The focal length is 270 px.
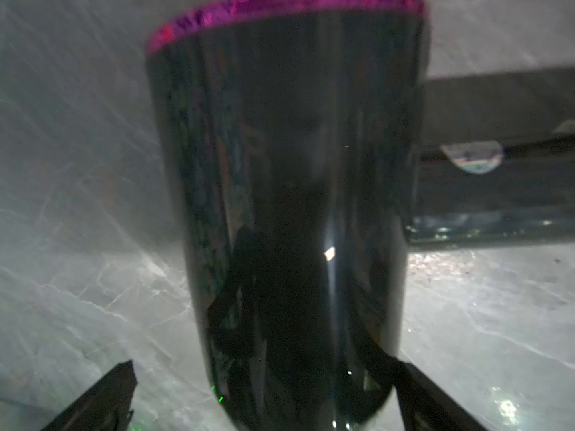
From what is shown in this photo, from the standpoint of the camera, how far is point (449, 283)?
0.136 meters

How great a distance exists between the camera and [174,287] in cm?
14.5

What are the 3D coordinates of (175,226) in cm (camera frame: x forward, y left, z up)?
(13.6, 5.9, -0.6)

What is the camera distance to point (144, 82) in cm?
11.8

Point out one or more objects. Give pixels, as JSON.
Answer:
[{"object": "dark hair dryer", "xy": [284, 212]}]

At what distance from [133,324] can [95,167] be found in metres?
0.088

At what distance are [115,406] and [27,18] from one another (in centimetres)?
15.6

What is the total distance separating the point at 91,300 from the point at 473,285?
208mm

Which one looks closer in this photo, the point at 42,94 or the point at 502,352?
the point at 42,94

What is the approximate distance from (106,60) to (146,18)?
0.083ft

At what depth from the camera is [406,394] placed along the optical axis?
0.284 ft

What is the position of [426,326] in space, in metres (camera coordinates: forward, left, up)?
(0.143, -0.071, -0.055)

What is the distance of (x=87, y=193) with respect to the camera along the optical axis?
133mm

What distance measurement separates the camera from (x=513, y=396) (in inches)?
5.97

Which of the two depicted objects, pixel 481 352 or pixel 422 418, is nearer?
pixel 422 418

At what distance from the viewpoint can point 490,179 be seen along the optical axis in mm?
85

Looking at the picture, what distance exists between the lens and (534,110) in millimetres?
115
